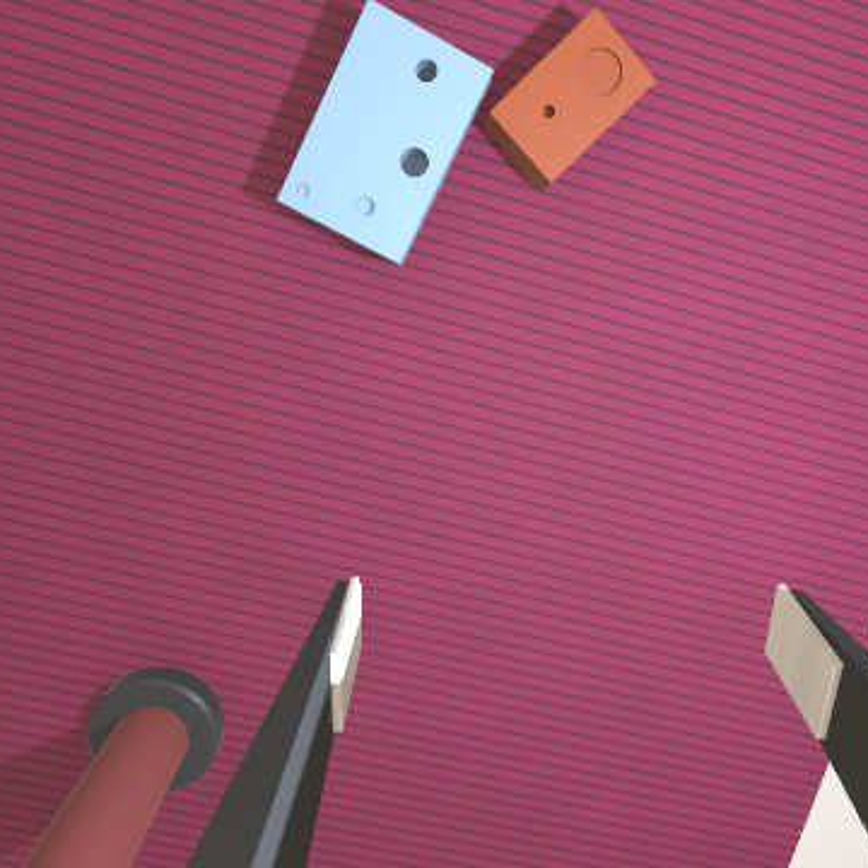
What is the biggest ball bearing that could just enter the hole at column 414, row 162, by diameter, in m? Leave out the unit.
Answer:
0.017
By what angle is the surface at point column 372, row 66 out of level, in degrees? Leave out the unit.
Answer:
0
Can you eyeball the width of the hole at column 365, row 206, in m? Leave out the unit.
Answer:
0.011
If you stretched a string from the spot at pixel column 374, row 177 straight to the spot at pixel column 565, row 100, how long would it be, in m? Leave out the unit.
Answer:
0.122
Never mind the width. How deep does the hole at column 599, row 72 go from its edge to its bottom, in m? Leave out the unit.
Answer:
0.003
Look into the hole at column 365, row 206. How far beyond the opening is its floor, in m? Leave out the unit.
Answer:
0.005
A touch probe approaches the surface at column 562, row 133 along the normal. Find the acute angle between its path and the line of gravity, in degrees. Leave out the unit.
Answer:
0
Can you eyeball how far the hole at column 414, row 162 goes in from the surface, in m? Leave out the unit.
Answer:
0.033
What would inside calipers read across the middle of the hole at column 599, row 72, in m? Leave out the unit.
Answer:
0.028
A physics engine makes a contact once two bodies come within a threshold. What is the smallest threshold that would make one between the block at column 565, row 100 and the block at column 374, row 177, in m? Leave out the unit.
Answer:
0.008
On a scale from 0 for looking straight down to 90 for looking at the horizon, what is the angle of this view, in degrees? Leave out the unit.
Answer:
11
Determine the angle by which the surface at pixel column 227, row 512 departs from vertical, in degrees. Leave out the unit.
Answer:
90
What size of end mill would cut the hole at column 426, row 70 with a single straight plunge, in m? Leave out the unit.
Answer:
0.013
